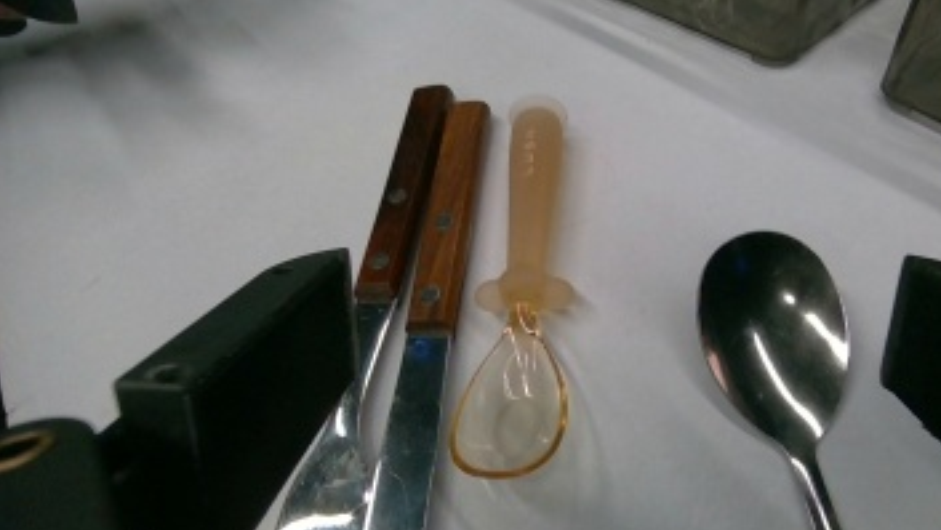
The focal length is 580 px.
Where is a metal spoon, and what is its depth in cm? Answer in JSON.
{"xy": [774, 334], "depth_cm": 13.4}
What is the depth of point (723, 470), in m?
0.127
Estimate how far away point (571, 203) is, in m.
0.188
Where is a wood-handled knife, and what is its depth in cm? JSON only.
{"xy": [430, 350], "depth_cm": 15.3}
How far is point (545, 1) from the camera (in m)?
0.277
